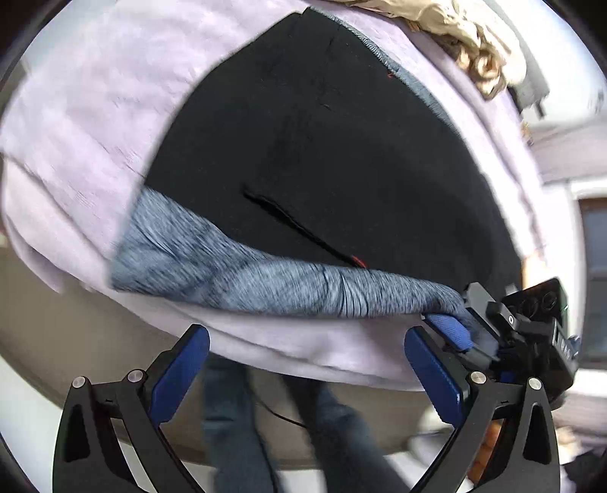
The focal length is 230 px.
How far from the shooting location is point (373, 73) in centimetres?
18.3

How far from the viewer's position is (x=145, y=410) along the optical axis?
47 millimetres

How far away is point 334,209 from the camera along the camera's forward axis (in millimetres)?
155

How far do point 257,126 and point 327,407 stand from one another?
0.639 m

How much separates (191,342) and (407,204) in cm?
19.2

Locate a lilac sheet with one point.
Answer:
(95, 113)

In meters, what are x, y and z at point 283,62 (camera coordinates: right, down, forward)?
(-0.017, -0.158, 0.140)

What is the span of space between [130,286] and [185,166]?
0.233 feet

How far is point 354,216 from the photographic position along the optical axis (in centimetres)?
16.2

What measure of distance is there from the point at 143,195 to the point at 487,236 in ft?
1.335

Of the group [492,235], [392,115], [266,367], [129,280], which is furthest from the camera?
[492,235]

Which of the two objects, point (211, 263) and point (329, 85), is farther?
point (329, 85)

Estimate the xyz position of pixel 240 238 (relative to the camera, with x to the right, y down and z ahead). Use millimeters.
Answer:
(-35, -11, 126)

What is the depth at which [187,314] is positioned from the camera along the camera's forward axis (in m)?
0.112

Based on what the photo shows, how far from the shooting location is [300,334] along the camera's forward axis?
0.136m

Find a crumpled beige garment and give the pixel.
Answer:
[466,41]

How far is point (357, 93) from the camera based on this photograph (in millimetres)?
171

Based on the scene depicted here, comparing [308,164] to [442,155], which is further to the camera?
[442,155]

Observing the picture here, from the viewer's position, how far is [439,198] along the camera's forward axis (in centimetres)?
21.8
